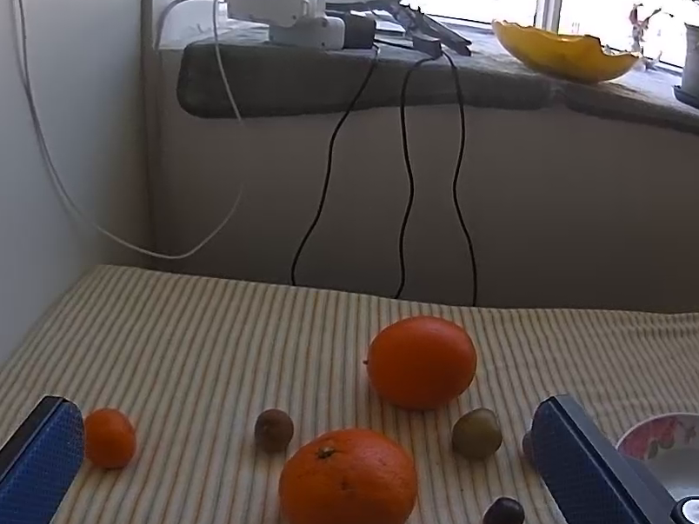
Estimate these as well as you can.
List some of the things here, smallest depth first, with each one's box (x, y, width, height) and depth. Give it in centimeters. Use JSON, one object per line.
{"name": "orange fruit", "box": [83, 408, 53, 61], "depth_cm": 28.6}
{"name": "brown round fruit", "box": [451, 408, 52, 53], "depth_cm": 31.0}
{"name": "brown round fruit", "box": [254, 408, 41, 46], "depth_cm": 31.4}
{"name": "orange fruit", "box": [367, 316, 110, 94], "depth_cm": 33.4}
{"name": "yellow bowl", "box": [493, 21, 144, 62], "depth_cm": 51.7}

